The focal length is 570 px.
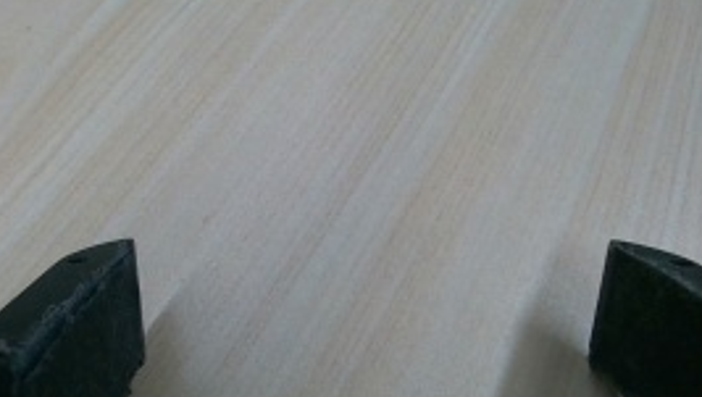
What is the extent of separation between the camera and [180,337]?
0.10m

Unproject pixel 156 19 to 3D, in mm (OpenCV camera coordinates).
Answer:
(-49, -45, 144)

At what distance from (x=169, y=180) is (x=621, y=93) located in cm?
10.5

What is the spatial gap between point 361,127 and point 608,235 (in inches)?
2.20

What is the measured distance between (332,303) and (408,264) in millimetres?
17

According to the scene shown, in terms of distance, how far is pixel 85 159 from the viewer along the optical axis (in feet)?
0.40

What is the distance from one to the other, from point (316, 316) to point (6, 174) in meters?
0.07

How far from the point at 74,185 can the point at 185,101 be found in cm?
3.1

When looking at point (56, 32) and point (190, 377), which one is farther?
point (56, 32)

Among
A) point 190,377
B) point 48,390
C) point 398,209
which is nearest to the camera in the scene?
point 48,390

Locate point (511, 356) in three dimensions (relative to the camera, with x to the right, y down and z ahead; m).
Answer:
(0.029, 0.029, 0.104)

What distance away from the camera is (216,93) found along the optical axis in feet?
0.43

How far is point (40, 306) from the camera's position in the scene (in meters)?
0.07

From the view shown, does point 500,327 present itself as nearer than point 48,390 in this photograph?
No

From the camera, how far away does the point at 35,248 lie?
0.359 ft

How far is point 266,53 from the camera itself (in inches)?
5.49

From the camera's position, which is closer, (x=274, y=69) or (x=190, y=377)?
(x=190, y=377)

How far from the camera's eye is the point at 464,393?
10.0cm

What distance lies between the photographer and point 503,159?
12.7 centimetres

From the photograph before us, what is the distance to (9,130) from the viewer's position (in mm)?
124

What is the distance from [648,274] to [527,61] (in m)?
0.08

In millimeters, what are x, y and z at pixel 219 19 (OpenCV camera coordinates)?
(-33, -45, 145)

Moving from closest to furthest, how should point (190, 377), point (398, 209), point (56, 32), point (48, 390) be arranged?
1. point (48, 390)
2. point (190, 377)
3. point (398, 209)
4. point (56, 32)
